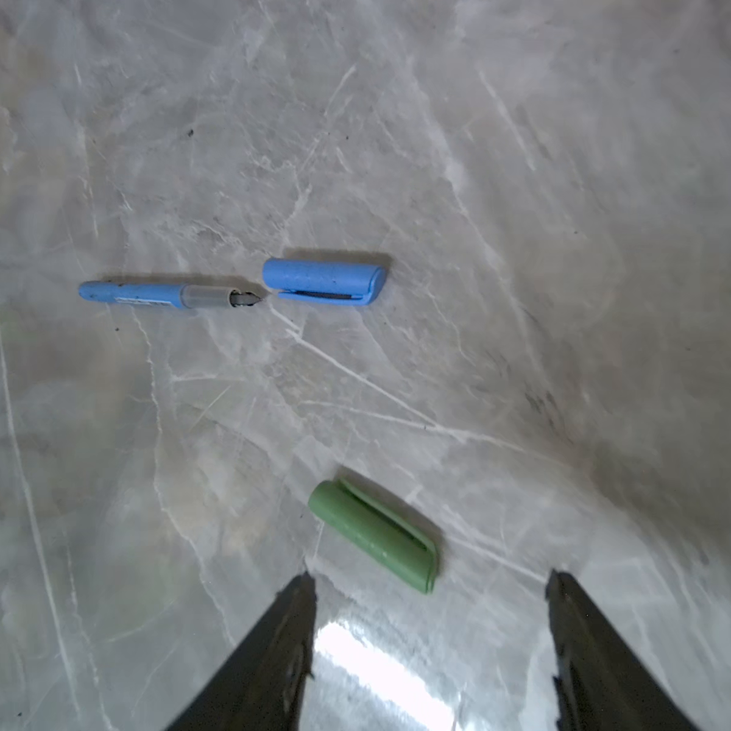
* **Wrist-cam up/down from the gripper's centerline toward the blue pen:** up
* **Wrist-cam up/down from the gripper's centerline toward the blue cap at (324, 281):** up
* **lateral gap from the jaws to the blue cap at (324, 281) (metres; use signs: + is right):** -0.045
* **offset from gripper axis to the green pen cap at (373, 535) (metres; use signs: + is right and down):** -0.021, 0.038
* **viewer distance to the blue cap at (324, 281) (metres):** 0.179
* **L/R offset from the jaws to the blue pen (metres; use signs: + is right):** -0.133
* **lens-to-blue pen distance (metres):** 0.208
